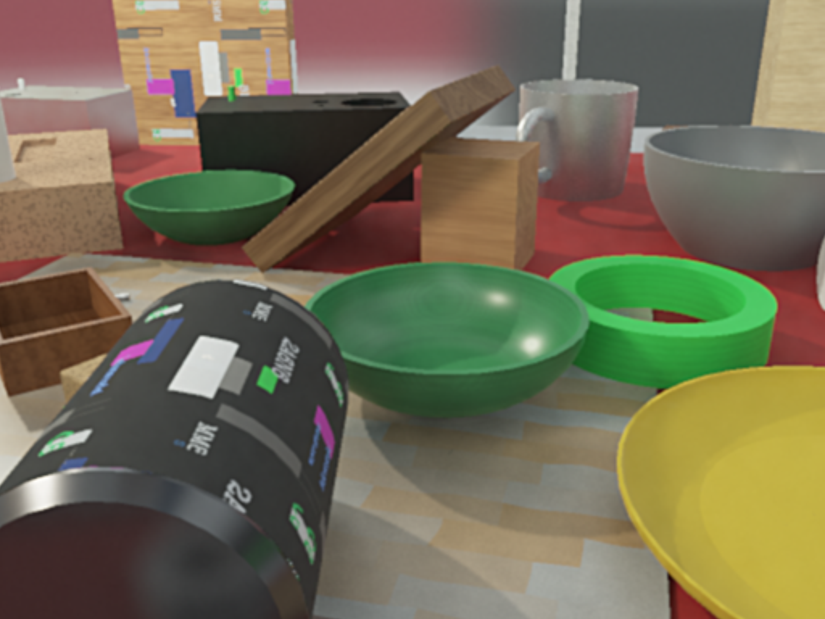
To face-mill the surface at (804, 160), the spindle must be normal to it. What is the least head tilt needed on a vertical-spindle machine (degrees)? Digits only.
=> 77
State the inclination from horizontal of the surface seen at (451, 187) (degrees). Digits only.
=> 90
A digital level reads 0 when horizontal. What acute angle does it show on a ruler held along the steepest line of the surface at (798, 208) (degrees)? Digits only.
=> 76
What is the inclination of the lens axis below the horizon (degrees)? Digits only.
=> 23
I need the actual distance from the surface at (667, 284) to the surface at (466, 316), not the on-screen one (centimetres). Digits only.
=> 11
